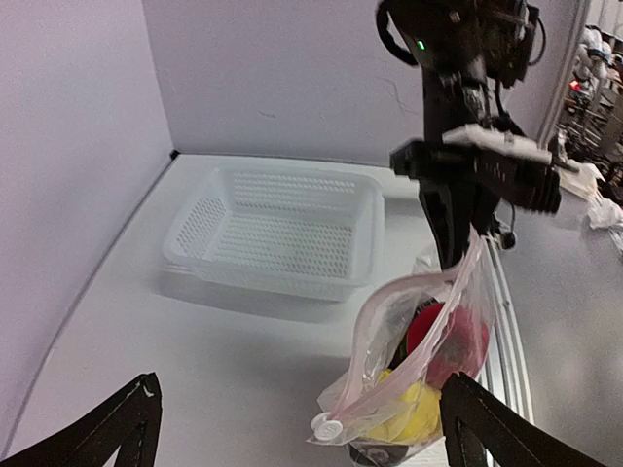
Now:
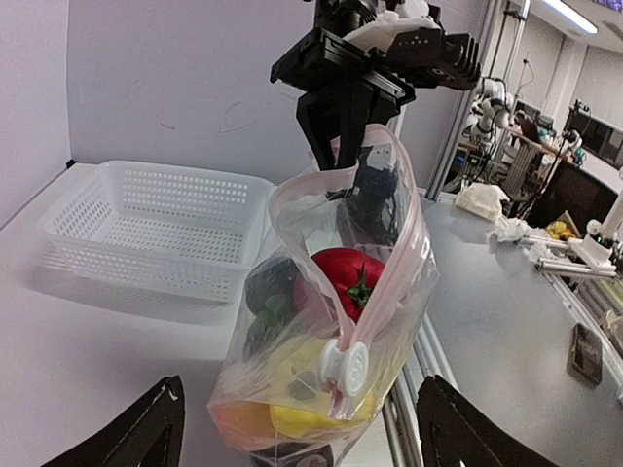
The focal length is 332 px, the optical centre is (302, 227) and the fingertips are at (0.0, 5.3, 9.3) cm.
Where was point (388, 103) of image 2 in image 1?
[492, 198]
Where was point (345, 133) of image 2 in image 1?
[451, 231]
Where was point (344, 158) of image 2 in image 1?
[451, 254]
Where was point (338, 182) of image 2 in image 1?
[440, 280]
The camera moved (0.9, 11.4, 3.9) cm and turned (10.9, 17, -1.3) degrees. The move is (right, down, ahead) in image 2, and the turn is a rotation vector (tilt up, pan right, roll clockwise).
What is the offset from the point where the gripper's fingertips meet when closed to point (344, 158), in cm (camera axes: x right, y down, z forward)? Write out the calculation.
In image 1: (451, 254)
Lens distortion: small
With the camera's turn undone = (451, 254) rotated by (-10.9, -17, 1.3) degrees = (345, 317)
Parallax in y = 317 - 158 = 159 px
Pixels from centre = 317 - 227 = 90 px
Depth = (focal length * move down - pixels from centre * move ahead) / parallax = (332 * 11.4 - 90 * 3.9) / 159 = (3784.8 - 351) / 159 = 3433.8 / 159 = 21.6 cm
Right of the camera = (x - centre x) * depth / focal length = (344 - 302) * 21.6 / 332 = 2.7 cm
Down from the camera = (y - centre y) * depth / focal length = (158 - 227) * 21.6 / 332 = -4.5 cm
Offset = (right, down, depth) - fingertips = (2.7, -4.5, 21.6) - (0.0, 5.3, 9.3) = (2.7, -9.8, 12.3) cm
Between the fingers? no
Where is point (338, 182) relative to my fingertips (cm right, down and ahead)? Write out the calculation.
In image 1: (440, 280)
Lens distortion: small
With the camera's turn undone = (440, 280) rotated by (-10.9, -17, 1.3) degrees = (336, 343)
Parallax in y = 343 - 182 = 161 px
Pixels from centre = 343 - 227 = 116 px
Depth = (focal length * move down - pixels from centre * move ahead) / parallax = (332 * 11.4 - 116 * 3.9) / 161 = (3784.8 - 452.4) / 161 = 3332.4 / 161 = 20.7 cm
Right of the camera = (x - centre x) * depth / focal length = (338 - 302) * 20.7 / 332 = 2.2 cm
Down from the camera = (y - centre y) * depth / focal length = (182 - 227) * 20.7 / 332 = -2.8 cm
Offset = (right, down, depth) - fingertips = (2.2, -2.8, 20.7) - (0.0, 5.3, 9.3) = (2.2, -8.1, 11.4) cm
Between the fingers? no
